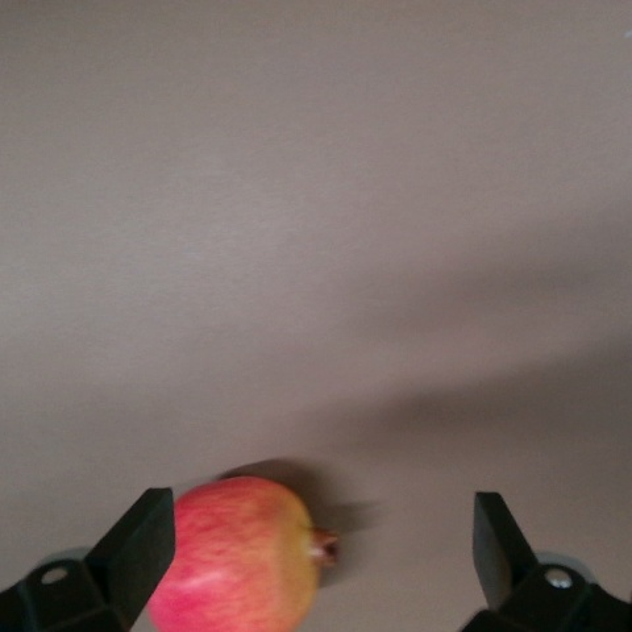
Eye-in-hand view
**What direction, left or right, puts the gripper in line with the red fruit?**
left

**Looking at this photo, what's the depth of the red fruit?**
8 in

